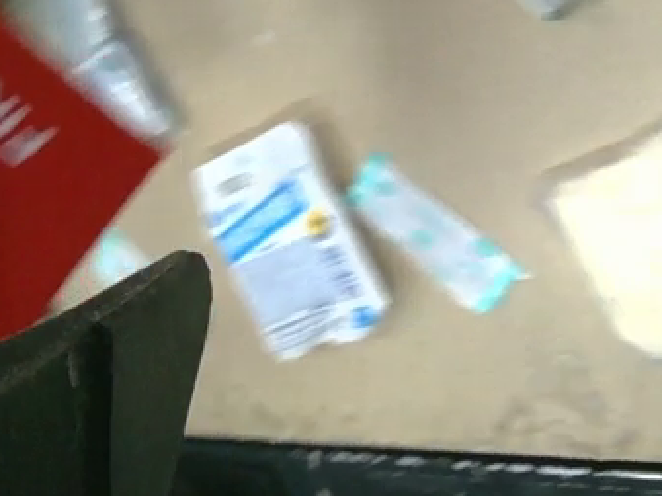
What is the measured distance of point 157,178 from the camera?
50.6 centimetres

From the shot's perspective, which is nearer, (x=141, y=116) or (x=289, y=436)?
(x=141, y=116)

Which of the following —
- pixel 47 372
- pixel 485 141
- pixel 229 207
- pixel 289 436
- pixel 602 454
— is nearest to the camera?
pixel 47 372

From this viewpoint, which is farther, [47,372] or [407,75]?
[407,75]

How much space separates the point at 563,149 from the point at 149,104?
0.233 m

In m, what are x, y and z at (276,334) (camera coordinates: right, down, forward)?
(-0.027, 0.045, 0.465)

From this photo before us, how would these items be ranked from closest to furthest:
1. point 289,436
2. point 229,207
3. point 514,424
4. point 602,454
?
point 602,454 < point 514,424 < point 229,207 < point 289,436

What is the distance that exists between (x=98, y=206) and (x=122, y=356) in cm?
20.8

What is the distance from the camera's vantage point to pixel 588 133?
32.2 cm

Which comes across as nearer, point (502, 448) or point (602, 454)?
point (602, 454)

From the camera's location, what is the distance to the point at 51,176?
1.001ft

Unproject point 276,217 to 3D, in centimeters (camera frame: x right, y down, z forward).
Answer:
(-2.6, -1.6, 43.1)

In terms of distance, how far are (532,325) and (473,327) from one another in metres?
0.033

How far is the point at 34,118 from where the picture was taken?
30.3 cm

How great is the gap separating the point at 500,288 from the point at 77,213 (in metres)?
0.180

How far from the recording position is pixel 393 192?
0.394m

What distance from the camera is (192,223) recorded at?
50.2 centimetres

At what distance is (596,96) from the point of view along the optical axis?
313mm

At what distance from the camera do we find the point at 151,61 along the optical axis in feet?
1.524

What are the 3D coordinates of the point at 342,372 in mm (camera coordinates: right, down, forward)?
(8, 68, 478)

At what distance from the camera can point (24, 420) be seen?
0.094 metres

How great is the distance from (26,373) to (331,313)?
0.340 metres

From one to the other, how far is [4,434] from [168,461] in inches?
1.88
